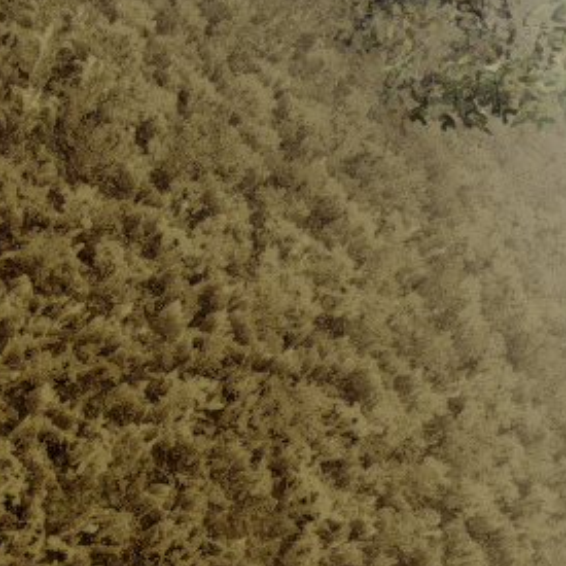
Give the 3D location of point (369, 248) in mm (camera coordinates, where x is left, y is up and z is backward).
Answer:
(-1105, 419, -8937)

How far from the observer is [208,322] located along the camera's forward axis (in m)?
6.57

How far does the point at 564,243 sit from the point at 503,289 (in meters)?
2.62

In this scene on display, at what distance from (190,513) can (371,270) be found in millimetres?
4142

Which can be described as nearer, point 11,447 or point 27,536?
point 27,536

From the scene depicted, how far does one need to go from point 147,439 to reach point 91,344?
100 centimetres

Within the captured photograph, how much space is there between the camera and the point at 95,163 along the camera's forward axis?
21.4 ft

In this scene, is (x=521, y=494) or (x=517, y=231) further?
(x=517, y=231)

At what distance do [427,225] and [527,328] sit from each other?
2148 mm

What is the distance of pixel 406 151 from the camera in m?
10.4

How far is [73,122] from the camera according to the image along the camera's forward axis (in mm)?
6455

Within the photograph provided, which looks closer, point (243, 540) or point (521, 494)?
point (243, 540)

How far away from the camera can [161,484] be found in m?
5.18

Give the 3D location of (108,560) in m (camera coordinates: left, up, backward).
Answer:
(1.37, -2.17, -4.84)

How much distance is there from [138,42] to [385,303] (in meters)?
4.05

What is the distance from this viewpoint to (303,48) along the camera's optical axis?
10.4 meters

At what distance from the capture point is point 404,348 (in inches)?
328

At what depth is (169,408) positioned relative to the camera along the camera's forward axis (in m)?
5.53

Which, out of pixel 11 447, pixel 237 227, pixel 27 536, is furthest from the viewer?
pixel 237 227

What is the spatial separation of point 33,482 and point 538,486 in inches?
247

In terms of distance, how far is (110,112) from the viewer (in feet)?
22.4

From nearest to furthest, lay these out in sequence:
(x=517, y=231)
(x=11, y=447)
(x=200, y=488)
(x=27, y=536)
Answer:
1. (x=27, y=536)
2. (x=11, y=447)
3. (x=200, y=488)
4. (x=517, y=231)

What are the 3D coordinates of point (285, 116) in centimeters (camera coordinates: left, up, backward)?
(2, 221, -925)
